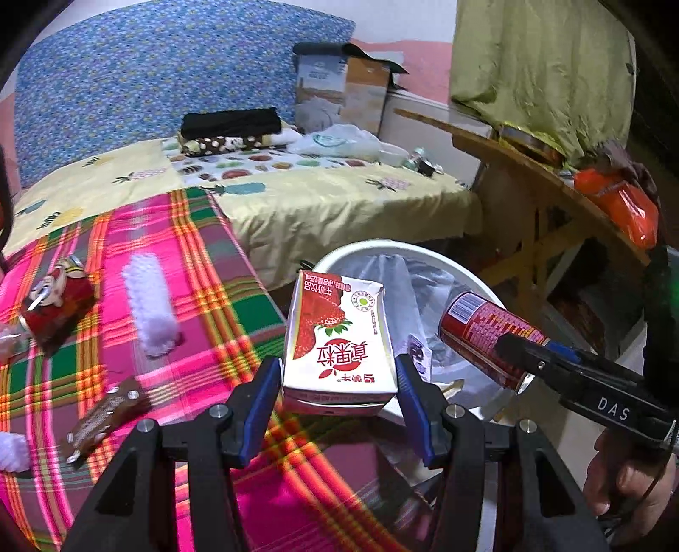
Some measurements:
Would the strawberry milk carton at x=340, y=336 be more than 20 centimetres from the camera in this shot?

no

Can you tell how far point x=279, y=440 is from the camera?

about 14.0 centimetres

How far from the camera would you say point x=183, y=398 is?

about 14.4 centimetres

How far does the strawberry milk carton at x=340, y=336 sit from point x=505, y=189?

about 113.1 centimetres

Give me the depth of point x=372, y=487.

about 12.6 centimetres

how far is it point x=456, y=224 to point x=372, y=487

about 96.2 centimetres

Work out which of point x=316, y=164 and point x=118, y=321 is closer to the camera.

point x=118, y=321

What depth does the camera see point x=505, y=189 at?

about 87.1 centimetres

